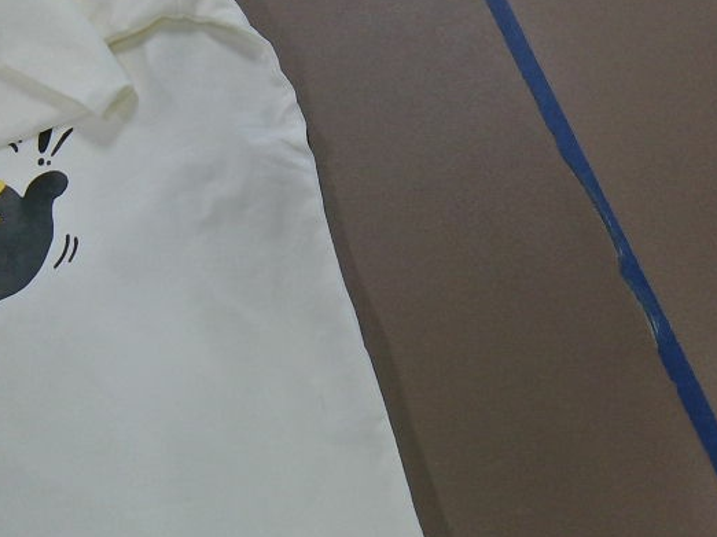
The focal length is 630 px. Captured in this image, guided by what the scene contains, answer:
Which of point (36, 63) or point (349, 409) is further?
point (36, 63)

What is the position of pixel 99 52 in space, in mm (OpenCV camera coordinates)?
(-161, -134, 399)

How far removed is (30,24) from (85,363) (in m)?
0.227

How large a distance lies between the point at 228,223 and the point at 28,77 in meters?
0.179

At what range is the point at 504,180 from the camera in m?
0.323

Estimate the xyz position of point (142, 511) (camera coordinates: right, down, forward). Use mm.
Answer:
(-114, 128, 330)

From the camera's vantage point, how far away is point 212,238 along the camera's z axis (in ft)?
1.168

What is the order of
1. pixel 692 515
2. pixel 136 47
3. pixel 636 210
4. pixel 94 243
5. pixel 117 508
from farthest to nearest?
pixel 136 47, pixel 94 243, pixel 117 508, pixel 636 210, pixel 692 515

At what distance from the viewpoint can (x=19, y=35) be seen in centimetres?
41.6

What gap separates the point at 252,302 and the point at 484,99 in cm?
16.3

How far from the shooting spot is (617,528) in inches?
10.88

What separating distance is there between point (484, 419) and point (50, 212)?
28.1 centimetres

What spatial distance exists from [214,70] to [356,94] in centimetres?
9.0

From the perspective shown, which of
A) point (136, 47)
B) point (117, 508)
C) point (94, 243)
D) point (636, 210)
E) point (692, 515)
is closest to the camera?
point (692, 515)

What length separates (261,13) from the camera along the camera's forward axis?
0.382 metres

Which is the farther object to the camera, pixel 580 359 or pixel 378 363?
pixel 378 363

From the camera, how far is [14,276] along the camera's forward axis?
1.250 ft

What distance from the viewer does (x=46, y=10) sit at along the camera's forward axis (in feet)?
1.362

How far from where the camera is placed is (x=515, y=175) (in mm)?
322

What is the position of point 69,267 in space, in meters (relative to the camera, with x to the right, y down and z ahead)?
(-0.170, -0.001, 0.374)

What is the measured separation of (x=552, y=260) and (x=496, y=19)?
134 mm

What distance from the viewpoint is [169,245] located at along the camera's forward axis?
36.2cm
